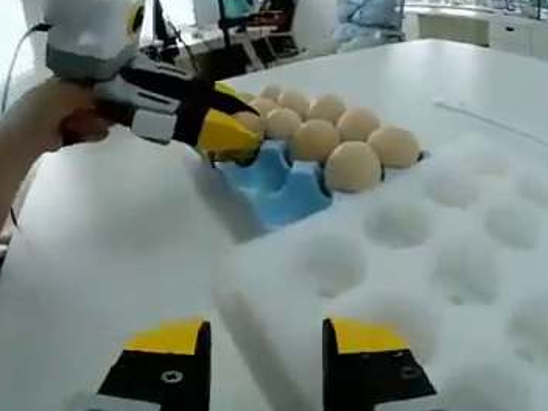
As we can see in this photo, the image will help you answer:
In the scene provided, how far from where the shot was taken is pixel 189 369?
0.074 metres

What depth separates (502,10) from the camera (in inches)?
158.66

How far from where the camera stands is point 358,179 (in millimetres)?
214

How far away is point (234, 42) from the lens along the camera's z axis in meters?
1.939

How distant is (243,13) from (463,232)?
6.238 ft

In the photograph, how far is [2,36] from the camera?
2.847m

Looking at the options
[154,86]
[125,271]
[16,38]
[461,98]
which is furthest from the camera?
[16,38]

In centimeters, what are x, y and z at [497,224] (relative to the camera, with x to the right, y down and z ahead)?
(13.2, 1.5, 16.3)

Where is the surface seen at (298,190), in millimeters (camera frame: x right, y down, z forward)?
(17, -10, 235)

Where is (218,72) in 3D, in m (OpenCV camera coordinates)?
(-0.409, -0.977, 2.257)

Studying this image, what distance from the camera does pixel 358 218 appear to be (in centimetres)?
19.0

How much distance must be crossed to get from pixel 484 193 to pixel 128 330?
0.244 m

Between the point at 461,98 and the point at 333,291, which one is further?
the point at 461,98

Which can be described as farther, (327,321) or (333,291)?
(333,291)

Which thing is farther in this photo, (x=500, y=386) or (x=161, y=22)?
(x=161, y=22)

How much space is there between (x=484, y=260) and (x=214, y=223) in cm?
19.8

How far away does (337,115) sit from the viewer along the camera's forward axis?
30.4 cm

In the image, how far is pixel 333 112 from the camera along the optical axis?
0.305m

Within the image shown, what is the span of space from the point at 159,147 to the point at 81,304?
0.273 m

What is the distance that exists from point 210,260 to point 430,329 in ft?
0.497

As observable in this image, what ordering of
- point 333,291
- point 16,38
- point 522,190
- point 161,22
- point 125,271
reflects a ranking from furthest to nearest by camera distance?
point 16,38 > point 161,22 > point 125,271 > point 522,190 > point 333,291

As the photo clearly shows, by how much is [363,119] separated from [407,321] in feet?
0.620

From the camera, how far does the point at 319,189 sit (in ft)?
0.766
